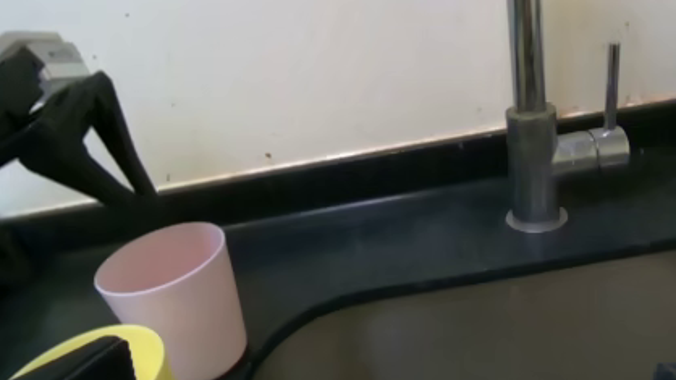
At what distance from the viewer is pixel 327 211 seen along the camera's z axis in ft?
1.64

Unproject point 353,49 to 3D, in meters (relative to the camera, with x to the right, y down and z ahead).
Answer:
(0.014, -0.121, 0.458)

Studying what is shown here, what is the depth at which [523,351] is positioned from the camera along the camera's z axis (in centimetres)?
37.3

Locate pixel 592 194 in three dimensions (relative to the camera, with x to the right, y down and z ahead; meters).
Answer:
(0.209, 0.004, 0.415)

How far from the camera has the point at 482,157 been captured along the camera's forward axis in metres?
0.47

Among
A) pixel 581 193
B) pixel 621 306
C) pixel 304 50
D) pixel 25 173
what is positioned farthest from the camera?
pixel 25 173

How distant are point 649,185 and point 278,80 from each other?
0.33 metres

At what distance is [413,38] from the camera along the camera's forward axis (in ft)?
1.48

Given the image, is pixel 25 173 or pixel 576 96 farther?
pixel 25 173

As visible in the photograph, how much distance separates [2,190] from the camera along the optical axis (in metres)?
0.53

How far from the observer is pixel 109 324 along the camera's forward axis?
16.68 inches

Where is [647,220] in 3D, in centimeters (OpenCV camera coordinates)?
(22.7, 2.2, 36.7)

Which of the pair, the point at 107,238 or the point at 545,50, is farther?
the point at 107,238

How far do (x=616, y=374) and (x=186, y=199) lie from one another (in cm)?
39.4

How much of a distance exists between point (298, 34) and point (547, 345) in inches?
12.53

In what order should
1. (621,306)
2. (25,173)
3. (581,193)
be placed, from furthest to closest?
(25,173) → (581,193) → (621,306)

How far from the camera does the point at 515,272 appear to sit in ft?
1.17

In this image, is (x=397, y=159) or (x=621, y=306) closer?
(x=621, y=306)

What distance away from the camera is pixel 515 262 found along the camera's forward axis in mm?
360

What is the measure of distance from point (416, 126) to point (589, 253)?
0.19m

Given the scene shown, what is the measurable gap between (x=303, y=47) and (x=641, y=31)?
29.6 cm

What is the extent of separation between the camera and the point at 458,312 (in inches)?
14.42

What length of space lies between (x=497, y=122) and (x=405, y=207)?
0.381 ft
